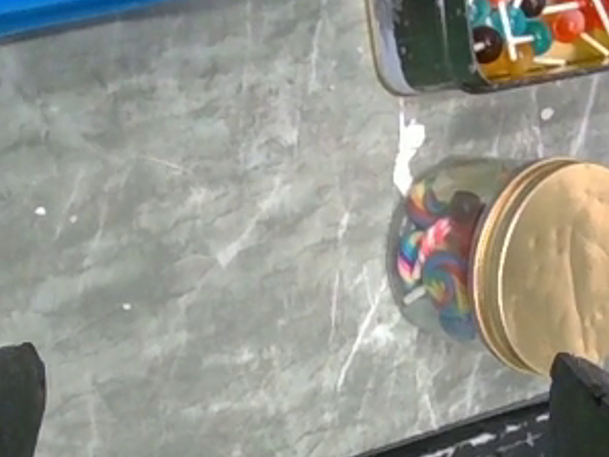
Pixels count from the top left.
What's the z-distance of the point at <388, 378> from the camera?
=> I'd estimate 0.374m.
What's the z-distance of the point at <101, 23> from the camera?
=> I'd estimate 0.296m.
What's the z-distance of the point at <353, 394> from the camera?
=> I'd estimate 0.365m.
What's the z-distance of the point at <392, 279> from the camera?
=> I'd estimate 0.370m.
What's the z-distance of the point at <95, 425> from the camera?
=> I'd estimate 0.307m.
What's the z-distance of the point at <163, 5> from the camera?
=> I'd estimate 0.307m.
